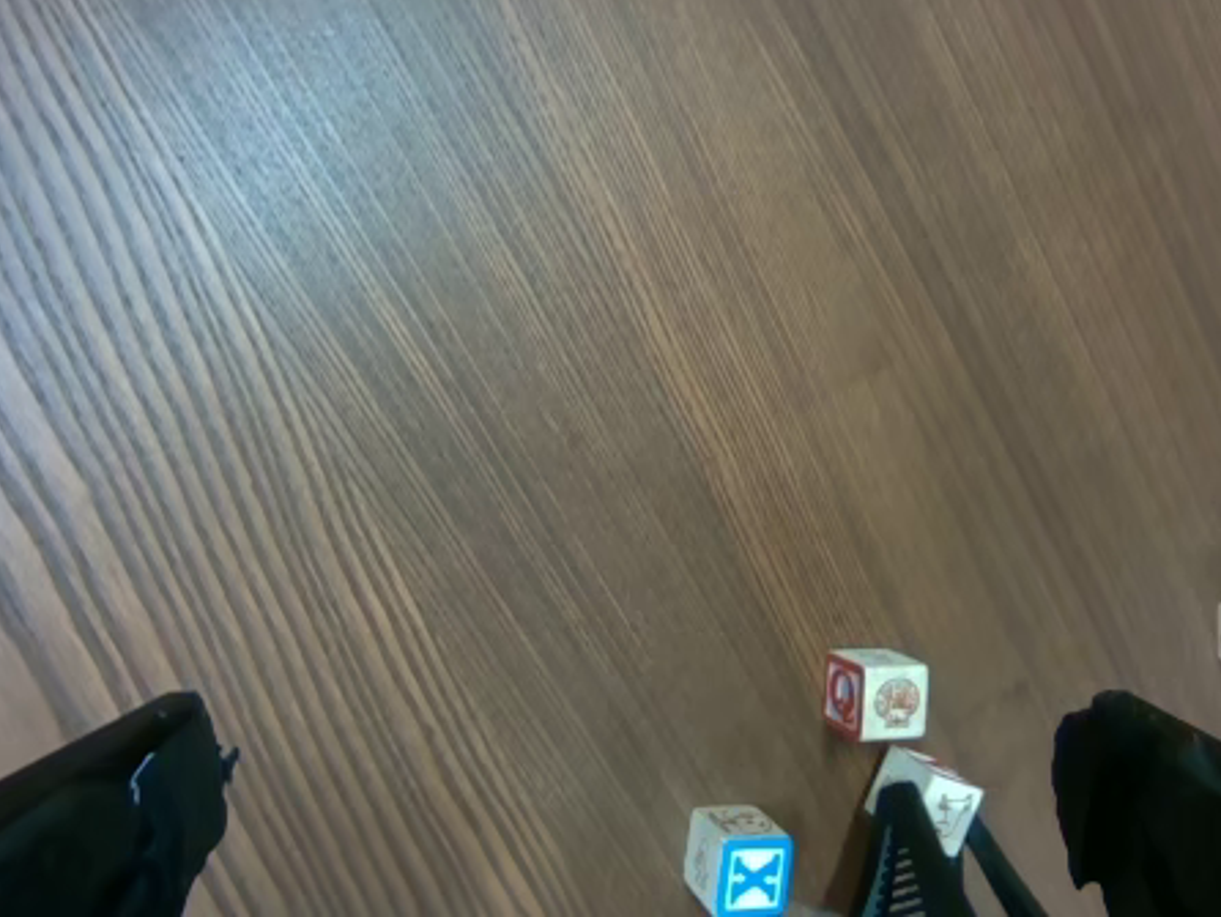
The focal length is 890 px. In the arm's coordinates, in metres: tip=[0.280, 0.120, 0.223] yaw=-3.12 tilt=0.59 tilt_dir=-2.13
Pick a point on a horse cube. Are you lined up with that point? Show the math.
Horse cube: pixel (885, 674)
Going straight down, the gripper lands at: (420, 532)
Gap right in the picture ≈ 0.177 m
Gap up in the picture ≈ -0.058 m
Picture right, in the arm's axes = (cos(yaw), sin(yaw)) = (cos(-3.12), sin(-3.12)) = (-1.000, -0.022)
Picture up, in the arm's axes = (-sin(yaw), cos(yaw)) = (0.022, -1.000)
Move = gap right · picture right + gap up · picture up = 0.177 · (-1.000, -0.022) + (-0.058) · (0.022, -1.000) = (-0.178, 0.054) m
New position = tip + move = (0.280, 0.120) + (-0.178, 0.054) = (0.102, 0.174) m
Length of the move = √((-0.178)² + 0.054²) = 0.186 m
Lined up (within 0.02 m)? 0.186 ≥ 0.02, so no
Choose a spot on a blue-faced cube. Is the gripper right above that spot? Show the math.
Blue-faced cube: pixel (740, 852)
Going straight down, the gripper lands at: (420, 532)
Gap right in the picture ≈ 0.113 m
Gap up in the picture ≈ -0.119 m
Picture right, in the arm's axes = (cos(yaw), sin(yaw)) = (cos(-3.12), sin(-3.12)) = (-1.000, -0.022)
Picture up, in the arm's axes = (-sin(yaw), cos(yaw)) = (0.022, -1.000)
Move = gap right · picture right + gap up · picture up = 0.113 · (-1.000, -0.022) + (-0.119) · (0.022, -1.000) = (-0.116, 0.117) m
New position = tip + move = (0.280, 0.120) + (-0.116, 0.117) = (0.164, 0.237) m
Length of the move = √((-0.116)² + 0.117²) = 0.165 m
Lined up (within 0.02 m)? 0.165 ≥ 0.02, so no
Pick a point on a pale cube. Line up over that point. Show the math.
Pale cube: pixel (954, 795)
Going straight down, the gripper lands at: (420, 532)
Gap right in the picture ≈ 0.208 m
Gap up in the picture ≈ -0.109 m
Picture right, in the arm's axes = (cos(yaw), sin(yaw)) = (cos(-3.12), sin(-3.12)) = (-1.000, -0.022)
Picture up, in the arm's axes = (-sin(yaw), cos(yaw)) = (0.022, -1.000)
Move = gap right · picture right + gap up · picture up = 0.208 · (-1.000, -0.022) + (-0.109) · (0.022, -1.000) = (-0.210, 0.104) m
New position = tip + move = (0.280, 0.120) + (-0.210, 0.104) = (0.070, 0.224) m
Length of the move = √((-0.210)² + 0.104²) = 0.234 m
Lined up before the move (within 0.02 m)? 0.234 ≥ 0.02, so no
